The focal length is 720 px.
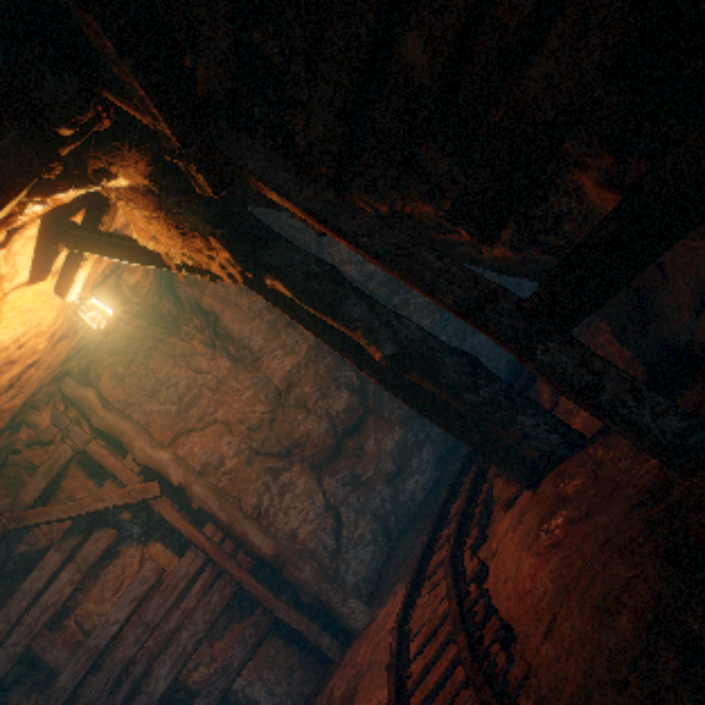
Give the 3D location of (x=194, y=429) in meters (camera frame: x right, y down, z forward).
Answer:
(-2.13, 1.00, 9.63)

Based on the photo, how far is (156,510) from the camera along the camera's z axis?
863 cm

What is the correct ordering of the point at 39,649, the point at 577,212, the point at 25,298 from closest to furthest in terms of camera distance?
the point at 577,212
the point at 25,298
the point at 39,649

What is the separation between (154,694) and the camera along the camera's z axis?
27.1 ft

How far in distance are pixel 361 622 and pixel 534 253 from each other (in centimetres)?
552

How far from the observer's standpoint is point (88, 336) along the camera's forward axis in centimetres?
872

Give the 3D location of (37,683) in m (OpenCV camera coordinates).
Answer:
(-3.65, 3.77, 8.38)

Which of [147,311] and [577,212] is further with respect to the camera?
[147,311]

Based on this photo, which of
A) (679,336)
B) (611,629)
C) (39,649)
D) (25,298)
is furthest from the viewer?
(39,649)

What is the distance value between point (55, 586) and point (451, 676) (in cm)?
550

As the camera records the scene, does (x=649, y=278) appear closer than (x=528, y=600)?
Yes

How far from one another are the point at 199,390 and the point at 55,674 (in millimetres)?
3687

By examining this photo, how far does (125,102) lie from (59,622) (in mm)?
6951

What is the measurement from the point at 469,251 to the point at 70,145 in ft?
8.48

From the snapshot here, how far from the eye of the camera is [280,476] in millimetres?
9911

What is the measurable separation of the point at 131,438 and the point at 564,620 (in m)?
6.28

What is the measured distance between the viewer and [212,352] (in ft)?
31.5

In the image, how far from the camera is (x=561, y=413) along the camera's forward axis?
6.36 metres

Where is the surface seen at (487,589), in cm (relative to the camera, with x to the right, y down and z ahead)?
(88, 159, 549)

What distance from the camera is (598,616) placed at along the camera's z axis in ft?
11.0

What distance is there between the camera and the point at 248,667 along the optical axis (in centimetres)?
859

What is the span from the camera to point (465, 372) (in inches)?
212
